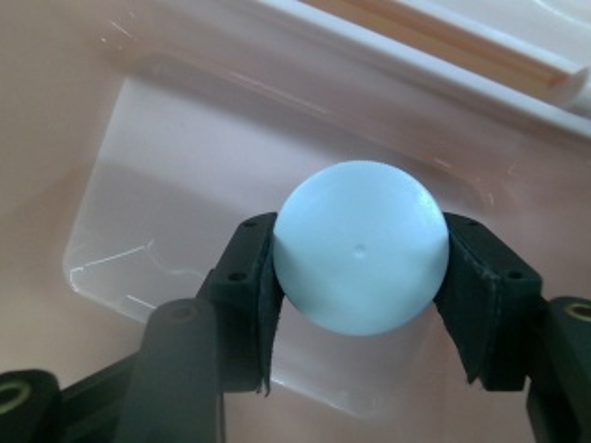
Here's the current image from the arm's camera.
<question>Judging by depth only, is the surface at (108, 227) nearer to the viewer than the surface at (521, 349)?
1: No 2: Yes</question>
<answer>1</answer>
<question>Judging by depth only, is the surface at (348, 305) nearer to the viewer than the surface at (58, 362)?
1: No 2: Yes</question>
<answer>2</answer>
<question>Judging by depth only, is the pale blue ball at (361, 259) nearer to the viewer than the surface at (250, 69)?
1: No 2: Yes</question>
<answer>2</answer>
<question>Judging by depth only, is the surface at (385, 312) nearer to the viewer than the surface at (250, 191)?
1: Yes 2: No</question>
<answer>1</answer>
<question>What distance separates the pale blue ball at (361, 259) from the surface at (58, 362)?
1: 9 centimetres 2: 16 centimetres</question>
<answer>2</answer>
